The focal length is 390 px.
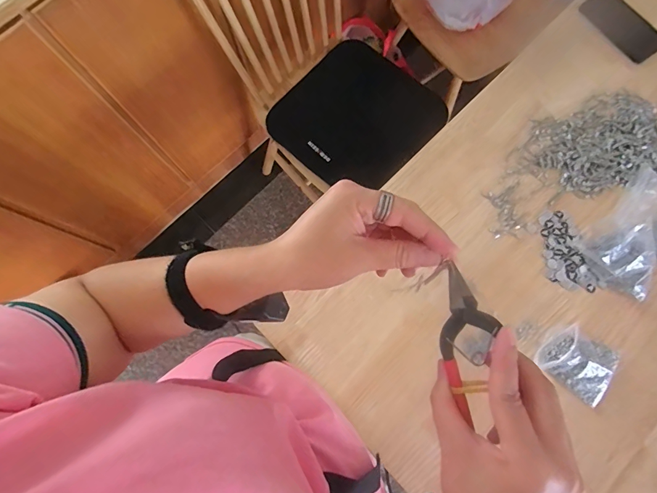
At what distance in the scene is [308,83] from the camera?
41.39 inches

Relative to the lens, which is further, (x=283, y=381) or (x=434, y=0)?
(x=434, y=0)

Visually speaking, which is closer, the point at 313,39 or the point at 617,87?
the point at 617,87

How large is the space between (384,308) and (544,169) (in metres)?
0.362

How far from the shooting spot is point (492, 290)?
24.10 inches

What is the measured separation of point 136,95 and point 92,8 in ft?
0.705

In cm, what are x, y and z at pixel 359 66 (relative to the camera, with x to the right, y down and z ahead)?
(8.2, -47.9, 102.6)

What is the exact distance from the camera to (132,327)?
1.081 feet

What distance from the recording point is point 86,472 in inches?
7.72

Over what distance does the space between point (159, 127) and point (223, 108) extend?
19.4cm

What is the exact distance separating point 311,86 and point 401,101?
0.815 ft

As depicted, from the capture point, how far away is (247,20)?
0.887 metres

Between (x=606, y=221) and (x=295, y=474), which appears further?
(x=606, y=221)

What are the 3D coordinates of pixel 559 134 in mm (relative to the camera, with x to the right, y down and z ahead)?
(399, -193, 671)

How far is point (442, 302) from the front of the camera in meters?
0.607

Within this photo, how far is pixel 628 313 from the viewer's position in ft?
1.968

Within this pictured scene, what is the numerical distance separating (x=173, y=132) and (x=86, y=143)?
221 millimetres

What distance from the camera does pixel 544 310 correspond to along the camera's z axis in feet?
1.994

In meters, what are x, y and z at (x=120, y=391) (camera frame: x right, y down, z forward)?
(-0.145, 0.101, 0.269)

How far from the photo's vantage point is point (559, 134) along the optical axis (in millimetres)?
671

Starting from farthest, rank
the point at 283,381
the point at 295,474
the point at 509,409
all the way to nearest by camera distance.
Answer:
the point at 283,381 → the point at 295,474 → the point at 509,409

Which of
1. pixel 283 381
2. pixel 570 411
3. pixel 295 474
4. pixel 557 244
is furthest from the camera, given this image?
pixel 557 244

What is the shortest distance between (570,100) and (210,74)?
820mm
